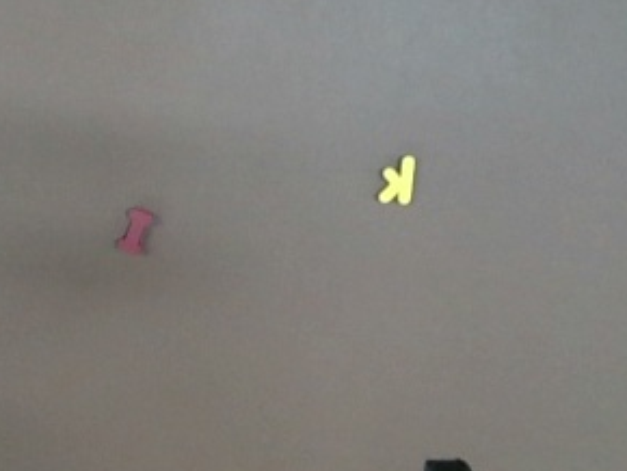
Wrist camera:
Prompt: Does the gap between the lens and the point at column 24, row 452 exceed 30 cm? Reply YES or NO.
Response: YES

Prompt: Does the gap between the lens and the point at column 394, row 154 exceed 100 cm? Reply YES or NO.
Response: NO

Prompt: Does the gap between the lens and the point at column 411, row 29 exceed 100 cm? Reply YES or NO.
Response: NO

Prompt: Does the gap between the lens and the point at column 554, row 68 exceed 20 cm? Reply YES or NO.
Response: YES

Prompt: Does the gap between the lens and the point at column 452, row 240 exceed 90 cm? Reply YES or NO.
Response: NO

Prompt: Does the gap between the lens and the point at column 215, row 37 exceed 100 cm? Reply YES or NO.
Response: NO

